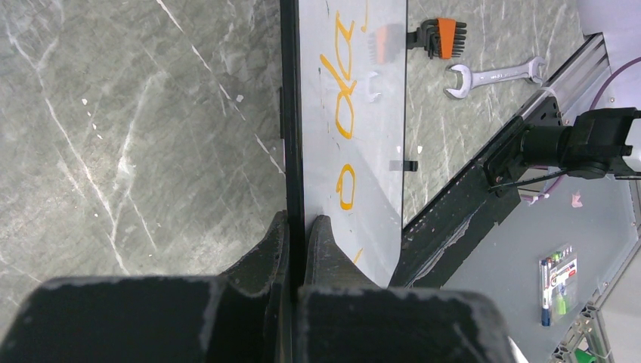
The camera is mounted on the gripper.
<question>Looking from the camera, how much further away is the small printed packet at (558, 283) than the surface at (286, 63)? Roughly is fine.</question>
<answer>By about 52 centimeters.</answer>
<question>which of the surface at (335, 171) and the surface at (75, 29) does the camera see from farther away</question>
<answer>My answer is the surface at (75, 29).</answer>
<question>Which is nearer to us in this shot, the surface at (334, 38) or the surface at (451, 85)?</question>
<answer>The surface at (334, 38) is nearer the lens.</answer>
